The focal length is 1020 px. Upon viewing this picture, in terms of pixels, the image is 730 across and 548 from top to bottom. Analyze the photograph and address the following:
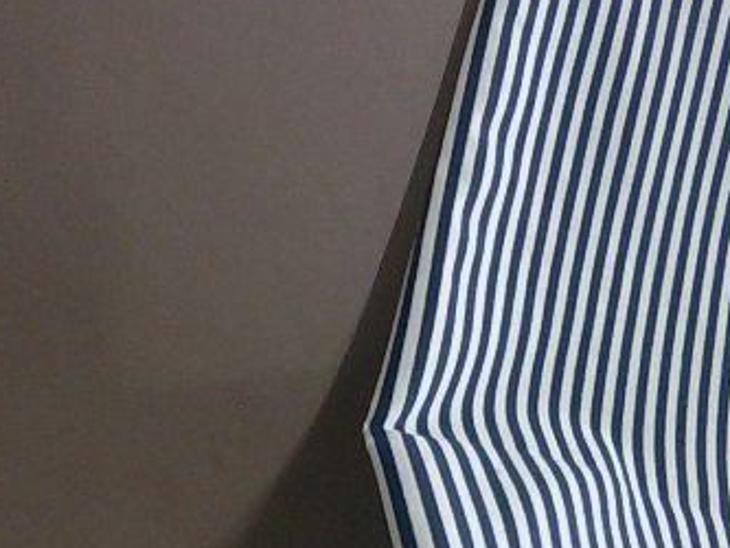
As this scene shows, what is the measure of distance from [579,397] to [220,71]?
0.122 m

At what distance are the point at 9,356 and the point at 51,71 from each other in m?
0.064

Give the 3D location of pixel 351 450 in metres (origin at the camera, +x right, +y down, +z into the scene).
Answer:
(-0.003, 0.043, 0.247)

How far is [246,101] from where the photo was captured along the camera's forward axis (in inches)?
9.67

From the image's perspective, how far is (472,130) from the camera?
26.0cm

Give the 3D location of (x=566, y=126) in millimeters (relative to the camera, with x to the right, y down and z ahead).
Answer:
(53, -39, 269)

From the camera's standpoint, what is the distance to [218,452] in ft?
0.781

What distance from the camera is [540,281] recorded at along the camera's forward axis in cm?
26.2

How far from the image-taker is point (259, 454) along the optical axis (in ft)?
0.791

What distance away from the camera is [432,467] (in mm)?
231

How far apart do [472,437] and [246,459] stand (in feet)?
0.176

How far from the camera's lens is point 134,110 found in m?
0.237

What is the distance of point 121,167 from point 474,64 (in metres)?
0.092

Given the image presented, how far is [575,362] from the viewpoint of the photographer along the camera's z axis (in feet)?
0.867

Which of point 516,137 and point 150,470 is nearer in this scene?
point 150,470

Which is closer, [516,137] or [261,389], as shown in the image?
[261,389]

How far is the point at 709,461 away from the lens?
280 mm

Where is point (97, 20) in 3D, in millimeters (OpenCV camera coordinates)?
(-61, -58, 236)

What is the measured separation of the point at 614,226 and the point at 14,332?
15.4 cm

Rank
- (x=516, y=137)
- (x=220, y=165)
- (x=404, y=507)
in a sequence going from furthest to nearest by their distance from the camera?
1. (x=516, y=137)
2. (x=220, y=165)
3. (x=404, y=507)

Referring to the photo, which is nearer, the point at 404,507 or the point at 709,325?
the point at 404,507

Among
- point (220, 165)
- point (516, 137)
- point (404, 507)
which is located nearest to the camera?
point (404, 507)

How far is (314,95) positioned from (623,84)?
8.6cm
